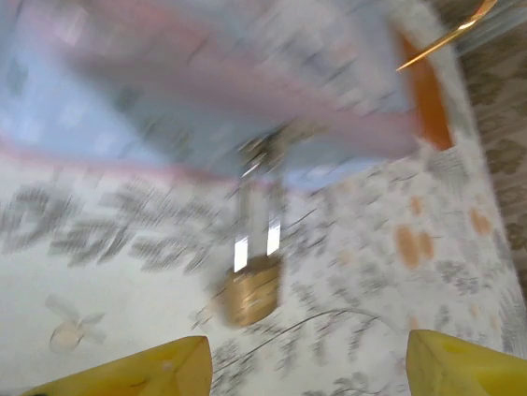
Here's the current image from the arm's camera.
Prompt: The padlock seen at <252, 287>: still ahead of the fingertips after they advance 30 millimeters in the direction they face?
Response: yes

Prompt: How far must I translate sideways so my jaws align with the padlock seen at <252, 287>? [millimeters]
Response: 23 millimeters to the left

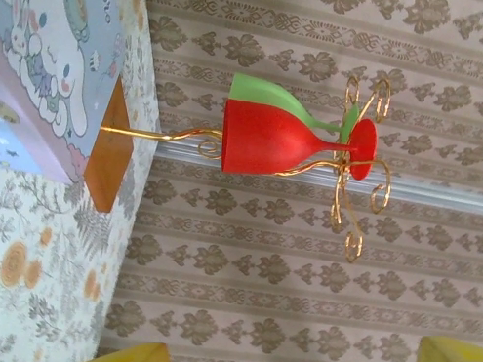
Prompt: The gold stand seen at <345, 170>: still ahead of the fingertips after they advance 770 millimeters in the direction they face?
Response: no

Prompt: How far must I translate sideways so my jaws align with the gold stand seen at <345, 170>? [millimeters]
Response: 73 millimeters to the right

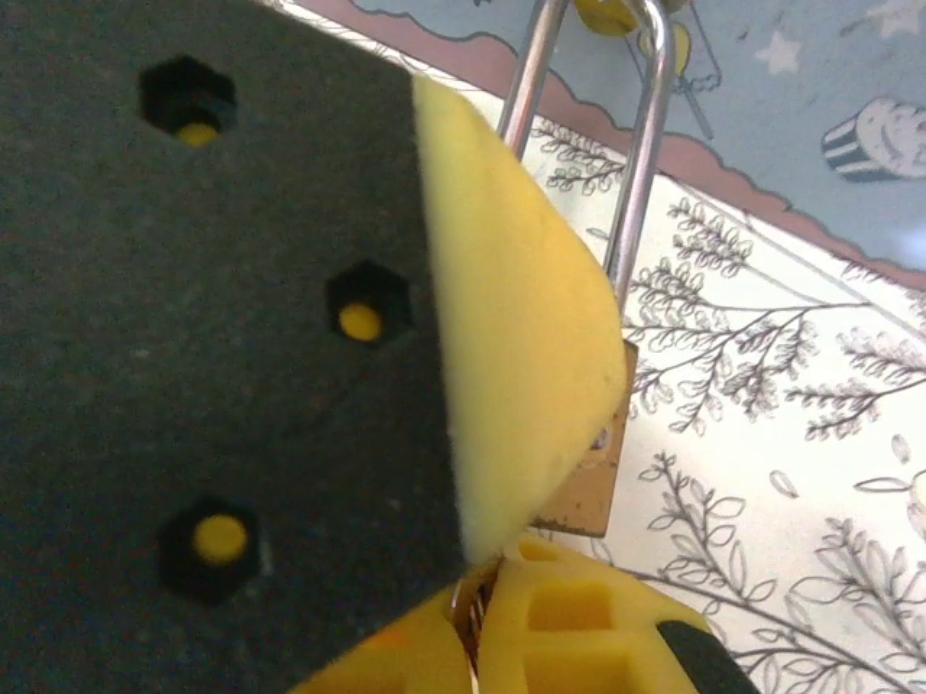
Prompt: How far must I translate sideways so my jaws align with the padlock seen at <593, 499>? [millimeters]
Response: 14 millimeters to the right

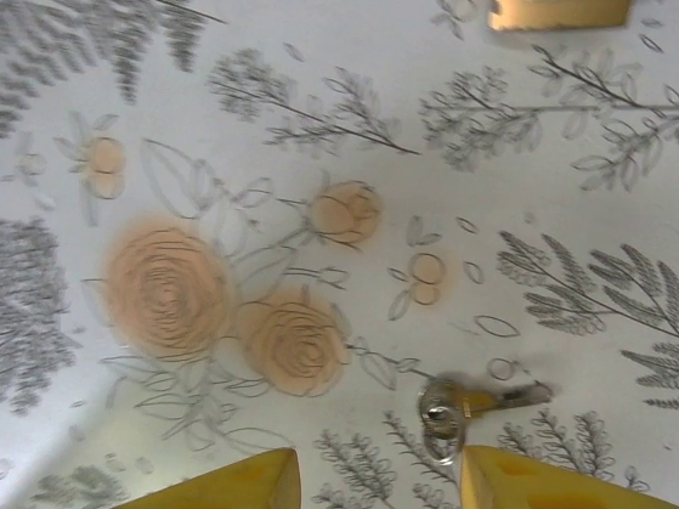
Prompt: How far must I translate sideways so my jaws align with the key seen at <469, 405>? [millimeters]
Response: 24 millimeters to the right

